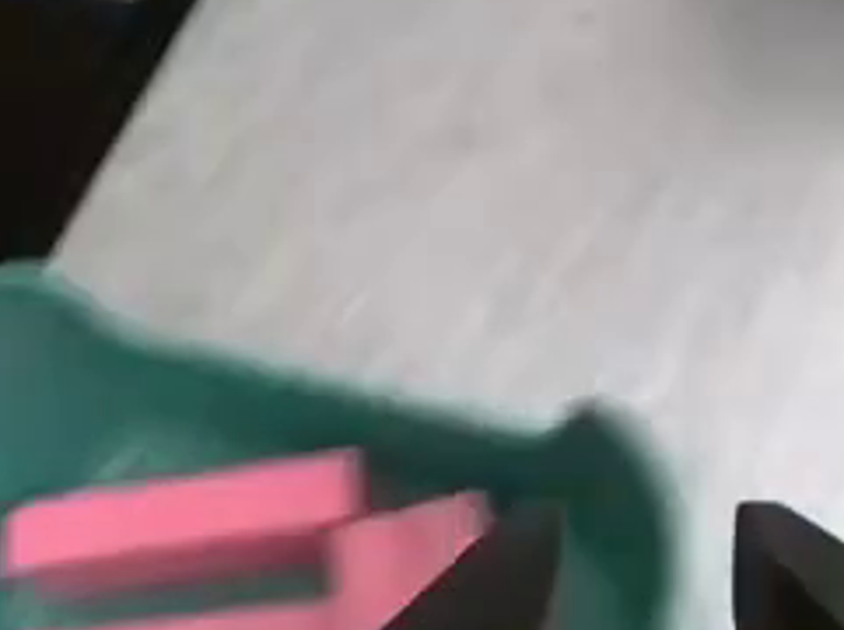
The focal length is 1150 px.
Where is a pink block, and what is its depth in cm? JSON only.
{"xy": [225, 523], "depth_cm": 22.2}
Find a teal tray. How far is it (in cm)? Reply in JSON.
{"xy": [22, 404], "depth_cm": 23.1}
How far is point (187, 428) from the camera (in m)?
0.249
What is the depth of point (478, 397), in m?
0.255
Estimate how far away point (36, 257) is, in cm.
29.9
